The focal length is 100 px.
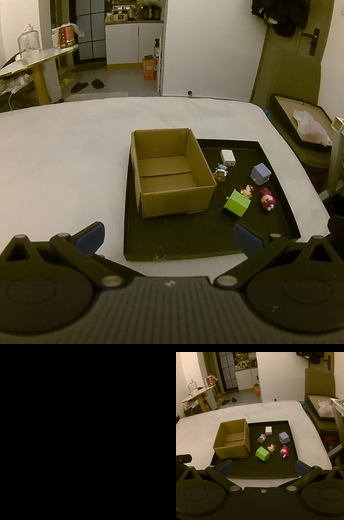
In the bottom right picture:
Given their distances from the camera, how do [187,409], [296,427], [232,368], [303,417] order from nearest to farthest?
[296,427], [303,417], [187,409], [232,368]

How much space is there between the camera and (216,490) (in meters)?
0.049

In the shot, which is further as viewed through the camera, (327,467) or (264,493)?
(327,467)

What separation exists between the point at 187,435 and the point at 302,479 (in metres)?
0.917

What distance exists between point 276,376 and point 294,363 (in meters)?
0.415

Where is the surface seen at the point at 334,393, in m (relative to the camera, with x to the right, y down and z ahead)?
(0.797, -0.463, 0.730)

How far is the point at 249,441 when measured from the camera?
51.7 cm

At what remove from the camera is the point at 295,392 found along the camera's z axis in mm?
1596

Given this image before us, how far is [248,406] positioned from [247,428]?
43.0 cm

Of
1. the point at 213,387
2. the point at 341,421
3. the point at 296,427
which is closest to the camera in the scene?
the point at 341,421

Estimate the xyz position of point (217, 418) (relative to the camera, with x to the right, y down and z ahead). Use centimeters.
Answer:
(-37.5, -15.2, 78.2)

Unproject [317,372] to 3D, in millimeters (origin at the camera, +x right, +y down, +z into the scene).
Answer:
(546, -621, 666)

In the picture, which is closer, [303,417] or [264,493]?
[264,493]

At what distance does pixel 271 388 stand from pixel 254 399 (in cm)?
65.0

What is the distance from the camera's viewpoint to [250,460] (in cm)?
42.9

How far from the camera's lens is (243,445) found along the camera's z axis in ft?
1.242

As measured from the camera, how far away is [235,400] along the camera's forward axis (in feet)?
7.170

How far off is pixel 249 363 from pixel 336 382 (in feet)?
8.487

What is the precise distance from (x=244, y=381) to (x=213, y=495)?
2.971 m

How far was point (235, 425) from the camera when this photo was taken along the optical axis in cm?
52.9

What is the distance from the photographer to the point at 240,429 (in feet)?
1.794

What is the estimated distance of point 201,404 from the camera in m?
1.130

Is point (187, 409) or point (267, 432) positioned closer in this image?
point (267, 432)
